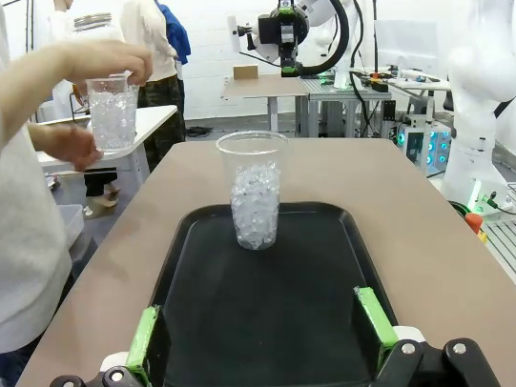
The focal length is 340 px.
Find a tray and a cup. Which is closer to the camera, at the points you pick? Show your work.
Tray: pixel (258, 320), depth ~ 36.1 cm
Cup: pixel (245, 158), depth ~ 40.4 cm
Depths: 36.1 < 40.4
Answer: tray
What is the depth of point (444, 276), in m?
0.40
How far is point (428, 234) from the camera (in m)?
0.49
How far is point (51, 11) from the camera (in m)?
1.85
